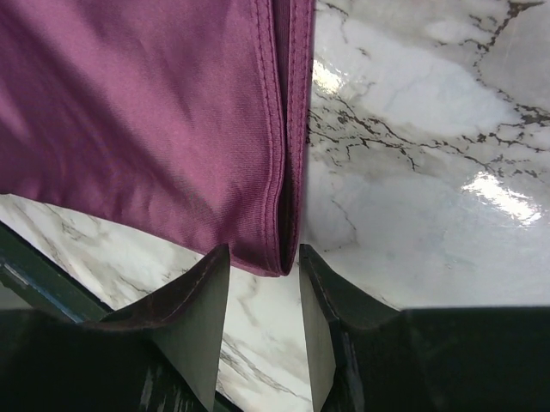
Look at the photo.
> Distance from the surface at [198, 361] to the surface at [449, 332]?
Looks like 7.6 centimetres.
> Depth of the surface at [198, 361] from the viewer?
The camera is 9.1 centimetres from the surface at [198, 361].
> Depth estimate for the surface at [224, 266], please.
Depth: 13.2 centimetres.
